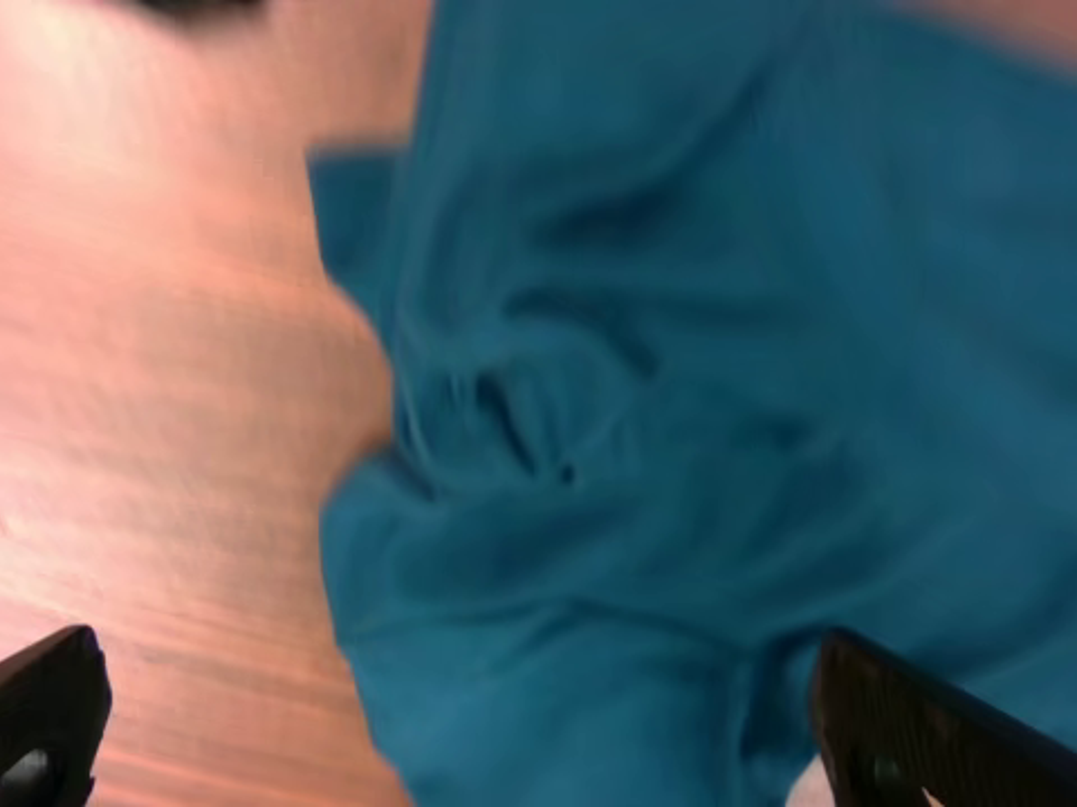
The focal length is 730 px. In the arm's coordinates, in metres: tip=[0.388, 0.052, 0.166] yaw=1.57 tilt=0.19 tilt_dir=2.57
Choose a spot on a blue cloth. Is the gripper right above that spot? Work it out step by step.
Blue cloth: pixel (755, 249)
Going straight down, the gripper lands at: (410, 359)
Offset right in the image ≈ 0.127 m
Offset up in the image ≈ 0.039 m
Image right, in the arm's axes = (cos(yaw), sin(yaw)) = (cos(1.57), sin(1.57)) = (0.001, 1.000)
Image up, in the arm's axes = (-sin(yaw), cos(yaw)) = (-1.000, 0.001)
Move = offset right × image right + offset up × image up = 0.127 × (0.001, 1.000) + 0.039 × (-1.000, 0.001) = (-0.039, 0.127) m
Target = tip + move = (0.388, 0.052) + (-0.039, 0.127) = (0.349, 0.179) m
Length of the move = √((-0.039)² + 0.127²) = 0.133 m
Lined up (within 0.02 m)? 0.133 ≥ 0.02, so no
